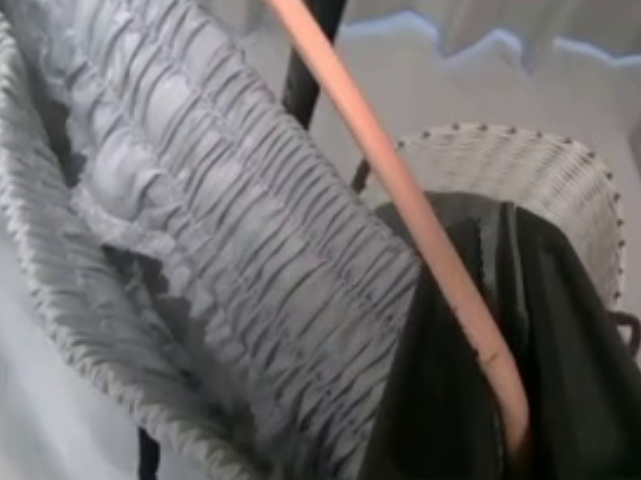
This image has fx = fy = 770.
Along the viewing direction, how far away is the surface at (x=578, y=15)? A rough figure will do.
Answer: Somewhere near 1.6 m.
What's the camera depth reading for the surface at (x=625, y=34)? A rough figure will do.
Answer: Maybe 1.7 m.
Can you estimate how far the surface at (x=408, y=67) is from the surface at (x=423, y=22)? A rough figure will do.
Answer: Roughly 0.1 m.
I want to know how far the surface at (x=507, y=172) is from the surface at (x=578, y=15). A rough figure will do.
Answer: It's about 0.7 m.
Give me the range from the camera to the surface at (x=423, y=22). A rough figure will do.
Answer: About 1.6 m from the camera.
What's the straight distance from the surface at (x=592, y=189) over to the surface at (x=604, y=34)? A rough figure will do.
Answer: It comes to 0.8 m.
